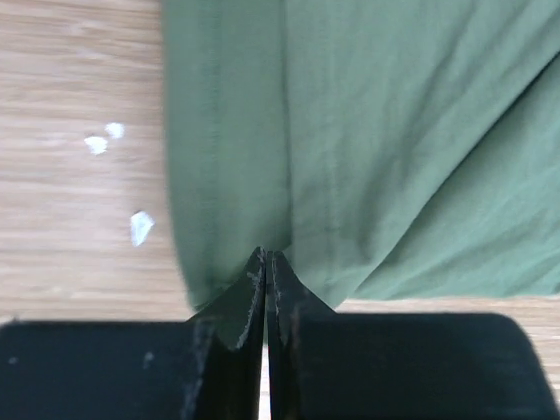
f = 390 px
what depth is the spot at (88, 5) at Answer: 152 mm
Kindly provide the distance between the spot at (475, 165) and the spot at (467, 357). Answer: 165 mm
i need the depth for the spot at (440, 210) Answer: 178 mm
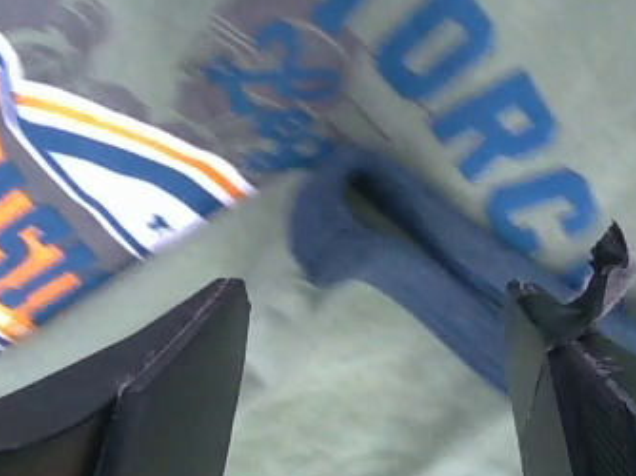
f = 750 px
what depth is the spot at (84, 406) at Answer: 85 mm
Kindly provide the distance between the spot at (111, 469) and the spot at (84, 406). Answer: 8 mm
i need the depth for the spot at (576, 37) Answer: 167 mm
